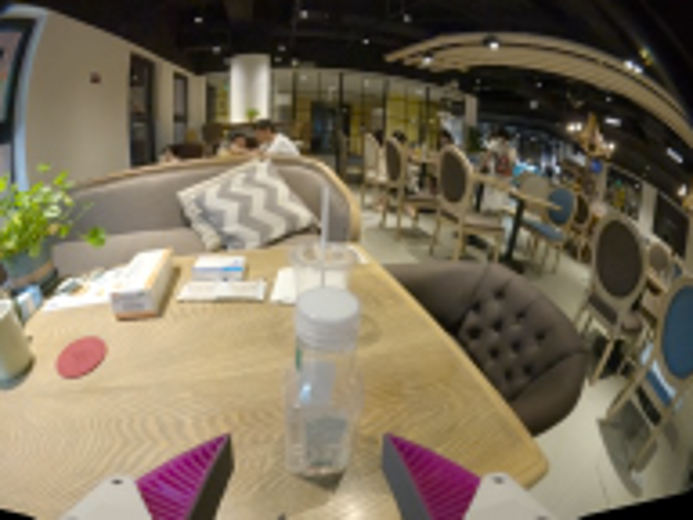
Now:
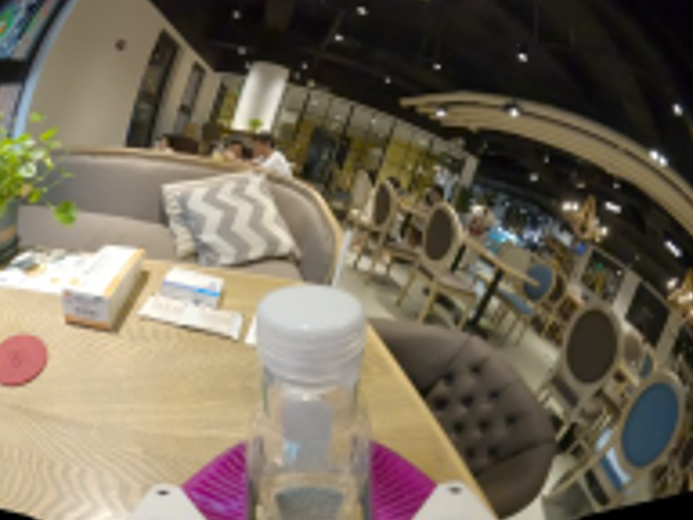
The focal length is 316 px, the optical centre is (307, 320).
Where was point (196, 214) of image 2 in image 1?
[215, 211]
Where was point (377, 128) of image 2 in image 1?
[370, 88]
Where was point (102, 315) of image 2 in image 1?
[147, 305]
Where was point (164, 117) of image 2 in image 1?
[161, 130]
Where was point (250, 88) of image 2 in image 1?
[237, 81]
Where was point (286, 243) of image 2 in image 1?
[305, 217]
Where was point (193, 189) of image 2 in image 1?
[206, 189]
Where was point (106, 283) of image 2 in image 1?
[145, 279]
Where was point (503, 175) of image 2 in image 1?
[504, 107]
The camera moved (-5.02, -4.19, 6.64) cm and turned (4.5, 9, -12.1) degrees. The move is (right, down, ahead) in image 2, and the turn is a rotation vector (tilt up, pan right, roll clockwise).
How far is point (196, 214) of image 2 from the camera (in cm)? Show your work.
Match in image 1: (215, 211)
Lens distortion: too large to triangulate
Depth ≈ 111.0 cm
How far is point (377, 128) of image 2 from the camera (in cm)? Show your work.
Match in image 1: (370, 88)
Lens distortion: too large to triangulate
Depth ≈ 532.5 cm
